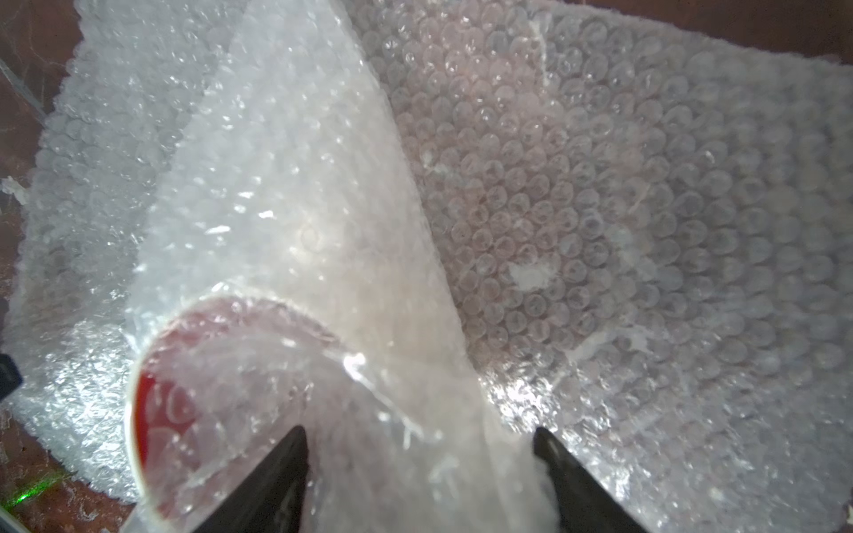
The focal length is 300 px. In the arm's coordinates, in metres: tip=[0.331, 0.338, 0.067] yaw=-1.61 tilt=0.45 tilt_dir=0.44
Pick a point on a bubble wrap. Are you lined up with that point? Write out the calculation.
Bubble wrap: at (632, 160)
Going straight down, the gripper lands at: (442, 369)
Error right in the image ≈ 0.078 m
Error up in the image ≈ 0.091 m
Image right, in the arm's axes = (cos(yaw), sin(yaw)) = (cos(-1.61), sin(-1.61)) = (-0.039, -0.999)
Image up, in the arm's axes = (-sin(yaw), cos(yaw)) = (0.999, -0.039)
Move = error right × image right + error up × image up = 0.078 × (-0.039, -0.999) + 0.091 × (0.999, -0.039) = (0.088, -0.081) m
New position = tip + move = (0.331, 0.338) + (0.088, -0.081) = (0.419, 0.257) m
Distance to move = √(0.088² + (-0.081)²) = 0.120 m
Lined up (within 0.02 m)? 0.120 ≥ 0.02, so no
